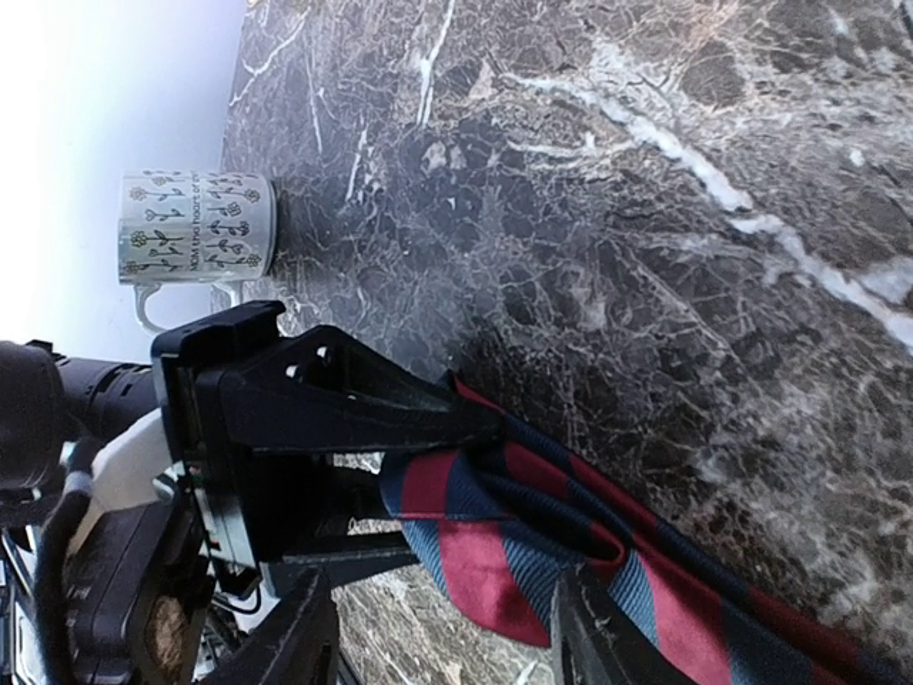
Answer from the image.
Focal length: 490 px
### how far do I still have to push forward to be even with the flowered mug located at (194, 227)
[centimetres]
24.5

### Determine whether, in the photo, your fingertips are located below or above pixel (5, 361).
below

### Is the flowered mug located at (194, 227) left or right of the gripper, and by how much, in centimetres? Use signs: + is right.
-17.3

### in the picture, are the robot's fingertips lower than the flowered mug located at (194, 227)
yes

